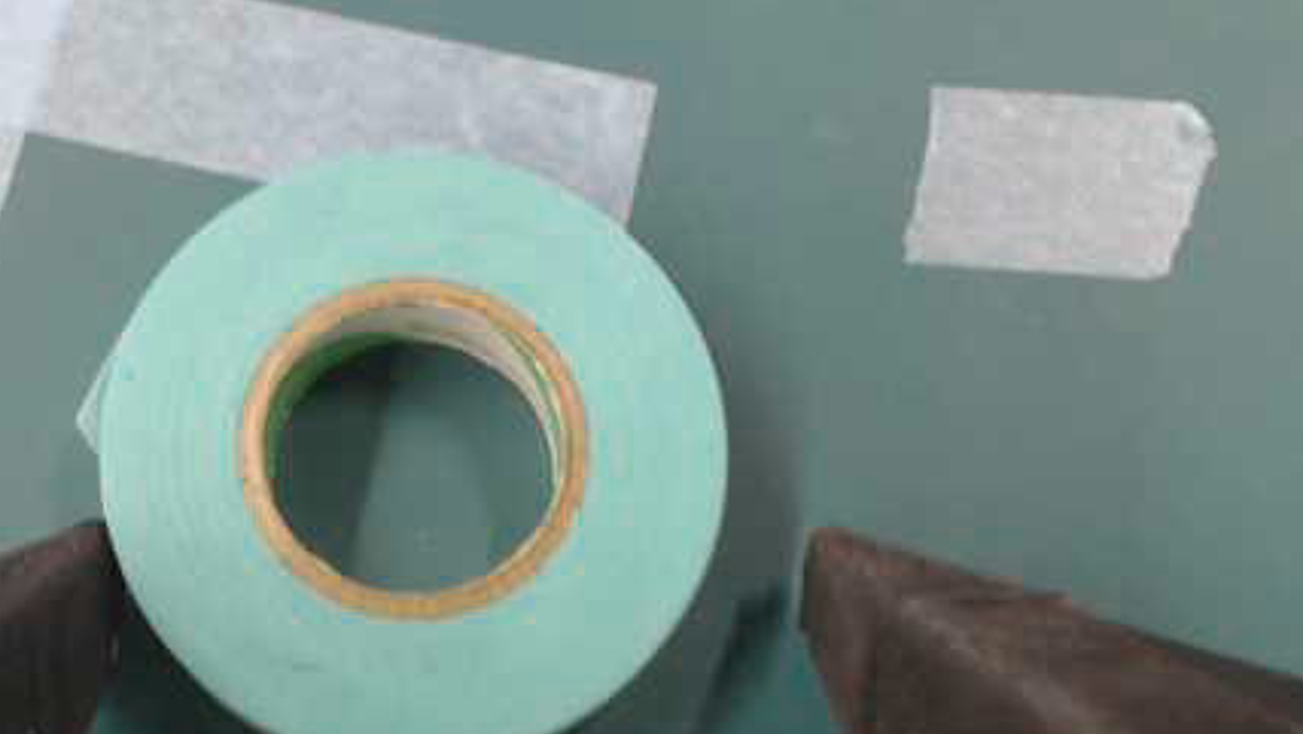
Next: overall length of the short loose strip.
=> 1.0 inches
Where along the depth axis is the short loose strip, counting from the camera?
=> 7.3 inches
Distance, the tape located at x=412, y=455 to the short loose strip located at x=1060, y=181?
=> 2.6 inches
